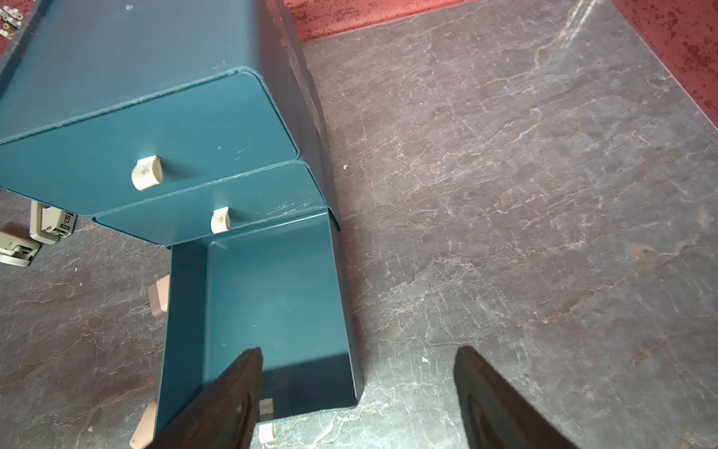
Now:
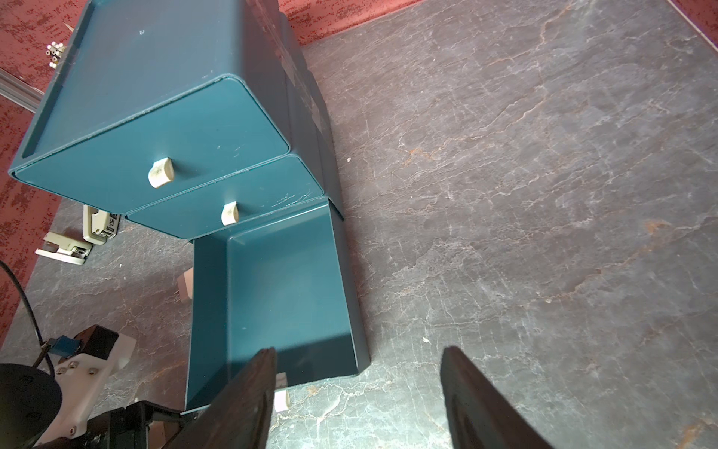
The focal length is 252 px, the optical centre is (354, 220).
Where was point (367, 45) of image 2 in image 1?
[365, 51]
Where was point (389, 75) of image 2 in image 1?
[388, 83]
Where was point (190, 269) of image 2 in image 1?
[164, 278]
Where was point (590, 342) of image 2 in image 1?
[584, 363]
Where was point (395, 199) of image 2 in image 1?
[394, 211]
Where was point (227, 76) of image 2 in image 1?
[244, 69]
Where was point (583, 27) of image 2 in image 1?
[573, 57]
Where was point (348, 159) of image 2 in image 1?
[344, 166]
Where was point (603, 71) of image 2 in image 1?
[592, 100]
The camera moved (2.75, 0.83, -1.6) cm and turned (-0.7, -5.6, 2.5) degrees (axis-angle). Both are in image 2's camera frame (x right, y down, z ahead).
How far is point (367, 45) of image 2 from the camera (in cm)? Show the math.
In image 1: (365, 51)
Lens distortion: small, but non-square pixels can throw off triangulation
Estimated depth ≈ 45.7 cm
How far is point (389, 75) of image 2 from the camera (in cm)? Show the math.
In image 1: (388, 83)
Lens distortion: small, but non-square pixels can throw off triangulation
Estimated depth ≈ 41.8 cm
